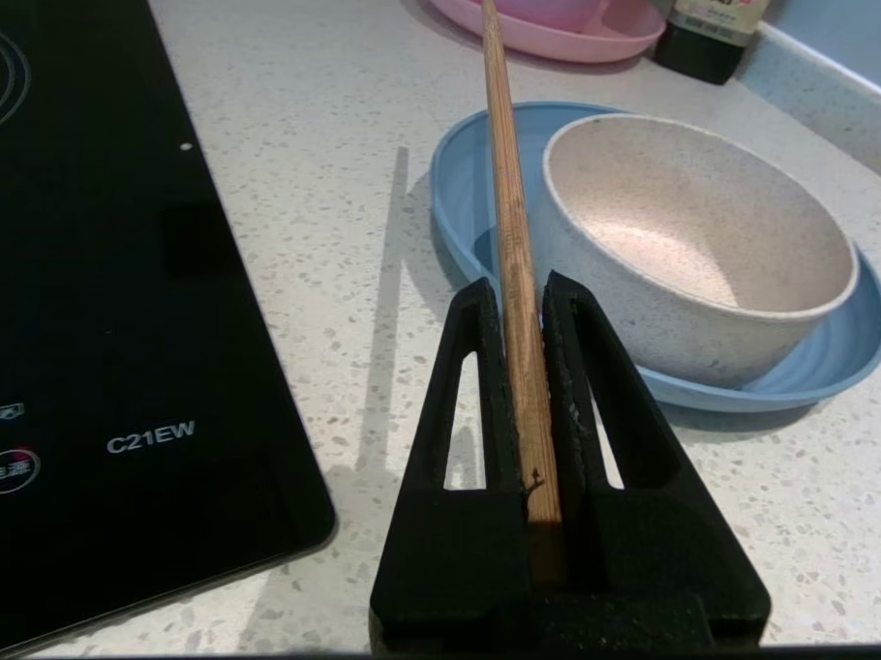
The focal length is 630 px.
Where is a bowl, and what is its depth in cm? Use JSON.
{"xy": [709, 252], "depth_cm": 28.4}
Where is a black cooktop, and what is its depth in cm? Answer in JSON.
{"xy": [89, 474], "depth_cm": 15.5}
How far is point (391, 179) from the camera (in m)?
0.295
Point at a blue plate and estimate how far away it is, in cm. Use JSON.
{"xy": [829, 363], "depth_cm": 24.5}
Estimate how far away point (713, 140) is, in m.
0.262
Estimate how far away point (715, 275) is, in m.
0.282
